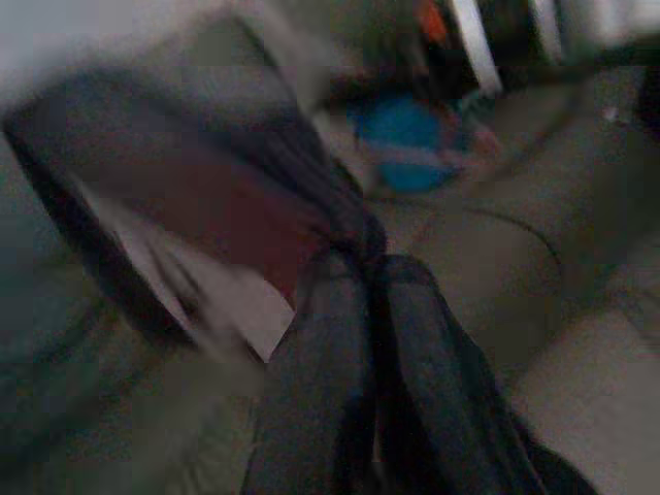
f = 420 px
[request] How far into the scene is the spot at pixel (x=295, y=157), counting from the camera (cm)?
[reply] Roughly 11.4 cm from the viewpoint.
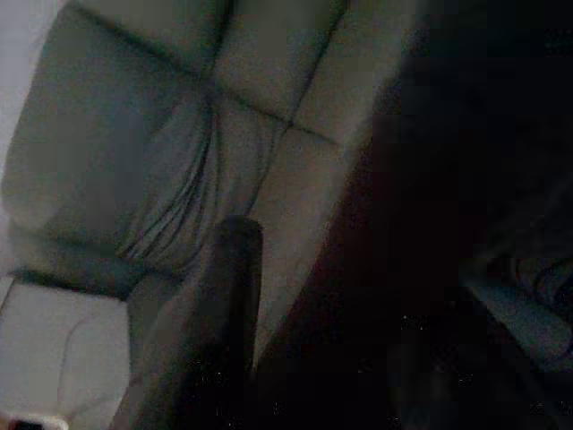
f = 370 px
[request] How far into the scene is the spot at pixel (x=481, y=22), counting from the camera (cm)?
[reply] Roughly 5.2 cm from the viewpoint.
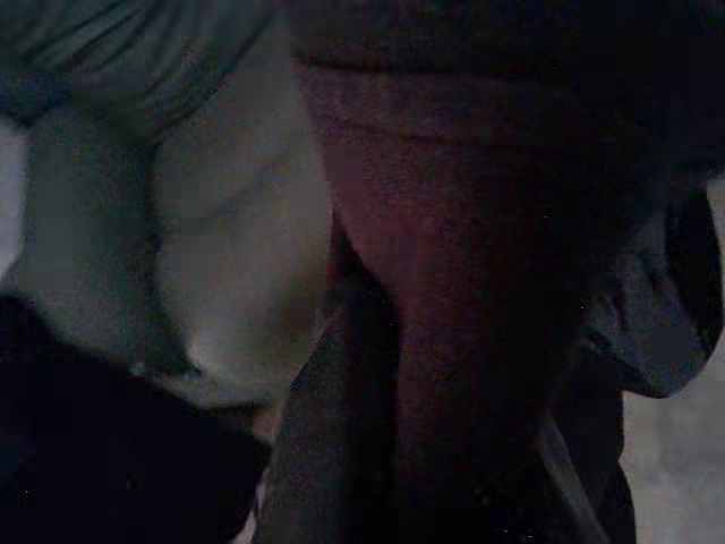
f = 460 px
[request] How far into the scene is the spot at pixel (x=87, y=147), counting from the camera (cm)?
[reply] Roughly 79.3 cm from the viewpoint.
